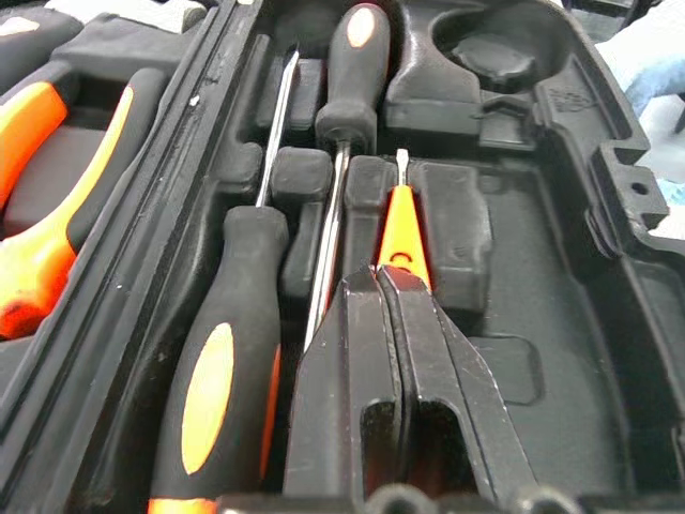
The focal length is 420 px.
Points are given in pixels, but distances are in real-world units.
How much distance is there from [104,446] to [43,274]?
0.047m

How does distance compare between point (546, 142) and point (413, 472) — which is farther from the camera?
point (546, 142)

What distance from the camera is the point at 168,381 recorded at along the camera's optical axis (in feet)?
0.325

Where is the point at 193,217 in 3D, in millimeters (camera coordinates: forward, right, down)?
(117, -41, -11)

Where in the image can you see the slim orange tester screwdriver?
(402, 230)

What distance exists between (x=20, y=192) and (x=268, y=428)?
0.105 meters

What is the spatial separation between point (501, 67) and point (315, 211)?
11.3 centimetres

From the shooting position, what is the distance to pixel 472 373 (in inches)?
2.71

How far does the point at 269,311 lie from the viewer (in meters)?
0.103

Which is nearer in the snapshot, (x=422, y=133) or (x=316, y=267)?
(x=316, y=267)

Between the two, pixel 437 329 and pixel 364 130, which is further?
pixel 364 130

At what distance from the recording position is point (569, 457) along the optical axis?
102mm

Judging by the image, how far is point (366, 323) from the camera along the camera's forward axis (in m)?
0.086

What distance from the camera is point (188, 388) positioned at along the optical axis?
0.292 feet

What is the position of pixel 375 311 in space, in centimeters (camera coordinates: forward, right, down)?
(9.4, 0.7, 1.2)

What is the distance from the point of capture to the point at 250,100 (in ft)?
0.498

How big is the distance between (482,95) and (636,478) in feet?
0.434

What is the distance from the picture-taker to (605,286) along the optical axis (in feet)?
0.398
